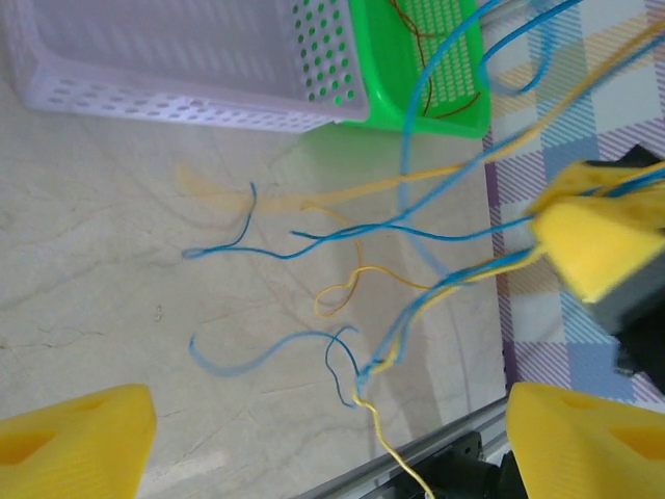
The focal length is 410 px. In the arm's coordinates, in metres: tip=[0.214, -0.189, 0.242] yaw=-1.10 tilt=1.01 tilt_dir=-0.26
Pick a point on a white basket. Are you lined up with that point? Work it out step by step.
White basket: at (262, 64)
Spot straight below the gripper: (57, 368)
Offset right in the picture ≈ 0.130 m
Offset up in the picture ≈ 0.271 m
Picture right, in the arm's axes = (cos(yaw), sin(yaw)) = (cos(-1.10), sin(-1.10)) = (0.454, -0.891)
Picture up, in the arm's axes = (-sin(yaw), cos(yaw)) = (0.891, 0.454)
Move = offset right · picture right + offset up · picture up = 0.130 · (0.454, -0.891) + 0.271 · (0.891, 0.454) = (0.300, 0.007) m
Target = tip + move = (0.214, -0.189) + (0.300, 0.007) = (0.514, -0.182) m
Distance to move = √(0.300² + 0.007²) = 0.300 m
Lined up (within 0.02 m)? 0.300 ≥ 0.02, so no
